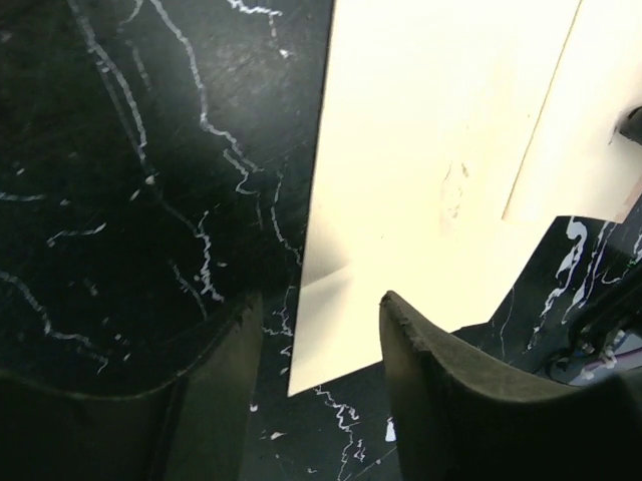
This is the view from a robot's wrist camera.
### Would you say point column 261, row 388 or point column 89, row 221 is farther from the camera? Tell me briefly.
Point column 261, row 388, I'd say.

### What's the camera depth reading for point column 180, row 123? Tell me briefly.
Around 10.9 cm.

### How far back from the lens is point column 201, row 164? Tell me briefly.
Roughly 11.7 cm.

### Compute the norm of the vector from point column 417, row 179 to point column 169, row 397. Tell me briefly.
approx 12.4 cm

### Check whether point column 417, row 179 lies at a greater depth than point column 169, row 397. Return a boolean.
True

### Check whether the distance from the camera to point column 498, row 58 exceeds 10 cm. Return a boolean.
True

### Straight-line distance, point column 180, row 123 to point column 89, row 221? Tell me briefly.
3.4 cm

